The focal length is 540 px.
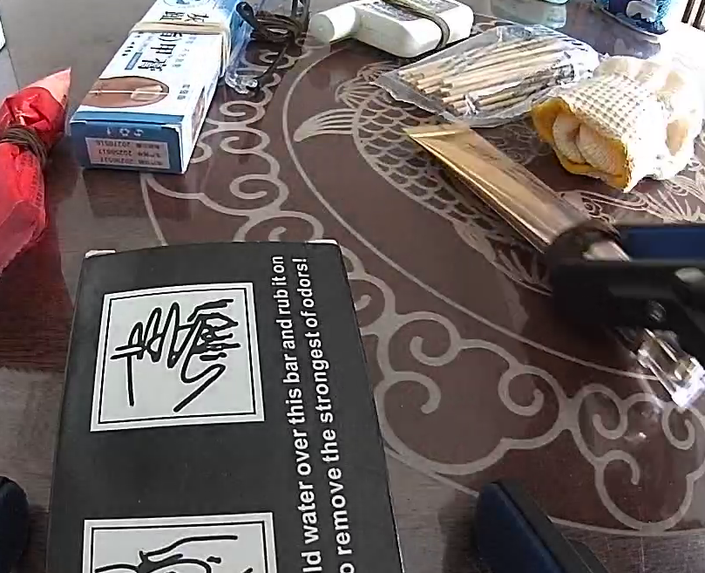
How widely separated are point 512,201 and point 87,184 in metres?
0.151

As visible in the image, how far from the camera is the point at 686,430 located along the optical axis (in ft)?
0.469

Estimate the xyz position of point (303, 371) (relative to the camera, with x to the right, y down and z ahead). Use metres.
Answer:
(-0.009, 0.015, 0.096)

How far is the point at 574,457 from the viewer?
0.132m

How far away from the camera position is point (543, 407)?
0.140m

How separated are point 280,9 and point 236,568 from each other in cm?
31.2

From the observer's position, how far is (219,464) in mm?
82

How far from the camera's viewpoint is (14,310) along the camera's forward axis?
0.133 metres

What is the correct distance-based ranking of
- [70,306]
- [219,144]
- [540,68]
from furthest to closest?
[540,68], [219,144], [70,306]

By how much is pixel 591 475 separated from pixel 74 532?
0.409ft

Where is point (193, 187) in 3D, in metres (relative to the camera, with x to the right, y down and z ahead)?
(-0.054, -0.035, 0.177)

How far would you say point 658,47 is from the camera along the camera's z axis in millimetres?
411

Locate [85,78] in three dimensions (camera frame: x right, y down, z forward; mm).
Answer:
(-124, -105, 224)

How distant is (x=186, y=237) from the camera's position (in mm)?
161

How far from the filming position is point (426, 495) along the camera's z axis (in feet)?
0.392

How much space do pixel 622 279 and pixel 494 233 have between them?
5.8 cm

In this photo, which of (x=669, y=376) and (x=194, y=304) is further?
(x=669, y=376)

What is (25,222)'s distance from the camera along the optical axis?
11.8 centimetres

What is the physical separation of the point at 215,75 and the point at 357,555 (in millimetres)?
193

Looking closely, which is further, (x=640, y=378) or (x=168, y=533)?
(x=640, y=378)

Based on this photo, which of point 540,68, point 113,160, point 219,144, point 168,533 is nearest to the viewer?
point 168,533

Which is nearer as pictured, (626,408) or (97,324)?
(97,324)
